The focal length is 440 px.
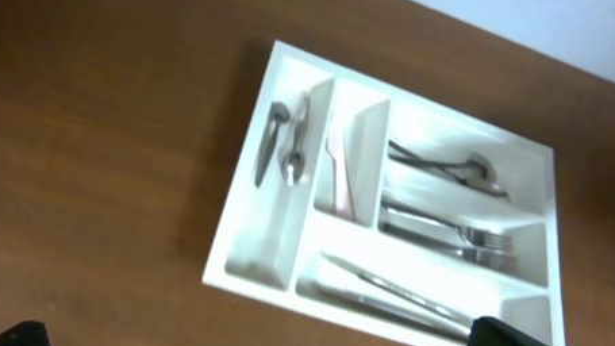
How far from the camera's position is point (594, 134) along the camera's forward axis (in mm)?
806

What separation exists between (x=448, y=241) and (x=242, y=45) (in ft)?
1.282

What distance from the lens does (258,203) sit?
1.749ft

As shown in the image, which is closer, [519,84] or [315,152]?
[315,152]

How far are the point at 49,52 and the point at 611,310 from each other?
838 mm

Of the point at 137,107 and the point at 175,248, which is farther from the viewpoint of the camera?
the point at 137,107

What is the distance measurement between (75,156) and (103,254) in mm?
121

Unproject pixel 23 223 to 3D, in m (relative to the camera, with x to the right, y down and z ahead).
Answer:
(-0.298, 0.053, 0.429)

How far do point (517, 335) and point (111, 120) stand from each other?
0.514 meters

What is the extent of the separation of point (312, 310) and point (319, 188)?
0.548 ft

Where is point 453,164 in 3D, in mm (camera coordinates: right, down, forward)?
(208, -12, 659)

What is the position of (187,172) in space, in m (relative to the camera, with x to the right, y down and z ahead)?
(-0.145, -0.001, 0.517)

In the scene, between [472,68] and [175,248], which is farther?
[472,68]

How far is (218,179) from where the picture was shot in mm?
527

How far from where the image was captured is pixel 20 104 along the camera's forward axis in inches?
18.80

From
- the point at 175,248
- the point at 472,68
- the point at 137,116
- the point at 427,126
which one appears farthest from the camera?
the point at 472,68

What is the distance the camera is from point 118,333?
0.421m

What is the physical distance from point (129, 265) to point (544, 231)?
1.741 ft

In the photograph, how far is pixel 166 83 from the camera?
0.555 meters

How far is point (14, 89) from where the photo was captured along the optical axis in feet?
1.580

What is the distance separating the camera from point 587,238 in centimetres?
70.0

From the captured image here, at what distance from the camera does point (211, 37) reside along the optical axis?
610 mm

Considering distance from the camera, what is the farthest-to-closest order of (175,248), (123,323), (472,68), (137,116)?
1. (472,68)
2. (137,116)
3. (175,248)
4. (123,323)
